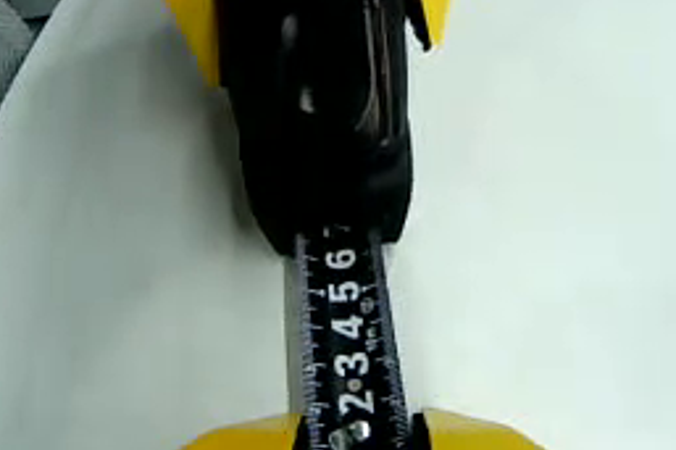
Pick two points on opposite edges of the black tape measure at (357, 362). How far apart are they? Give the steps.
Real size ~ 2.2 cm
Edge pixels: (300, 366), (395, 360)
Size in the image = sqrt((395 - 300)**2 + (366 - 360)**2) = 95 px
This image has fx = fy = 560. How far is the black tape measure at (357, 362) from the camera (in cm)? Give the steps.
Distance = focal length * real size / size in the image = 560 * 2.2 / 95 = 13.0 cm
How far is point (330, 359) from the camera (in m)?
0.12
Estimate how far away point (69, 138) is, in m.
0.20
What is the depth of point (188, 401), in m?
0.13
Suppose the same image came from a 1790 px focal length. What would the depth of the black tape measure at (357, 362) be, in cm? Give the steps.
Distance = focal length * real size / size in the image = 1790 * 2.2 / 95 = 41.5 cm
